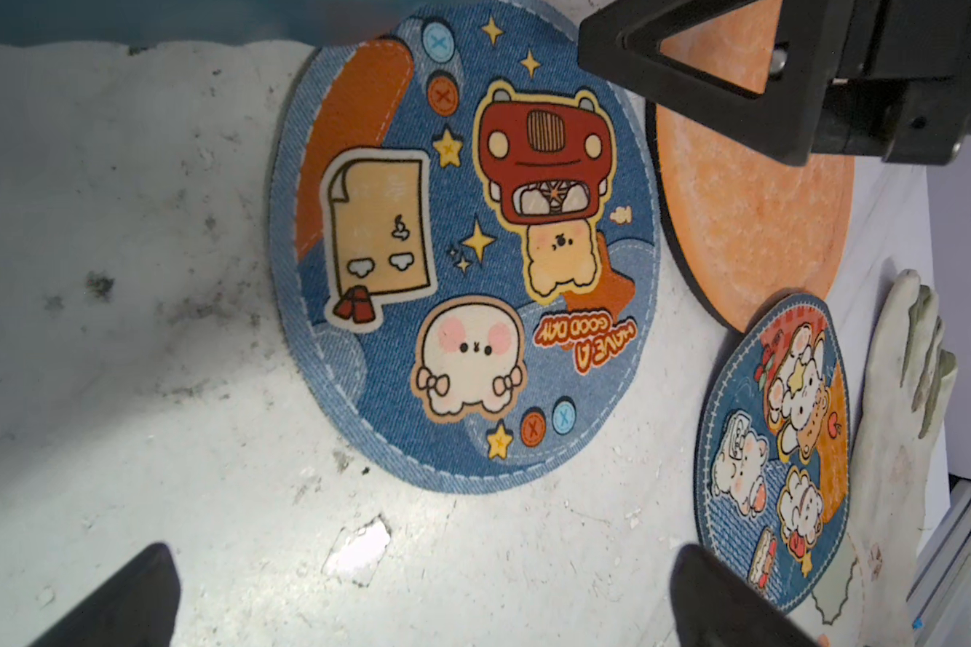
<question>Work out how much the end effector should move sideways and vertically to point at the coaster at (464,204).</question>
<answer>1.1 cm right, 3.5 cm up</answer>
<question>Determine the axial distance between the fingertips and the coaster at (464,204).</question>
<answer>around 11.1 cm</answer>
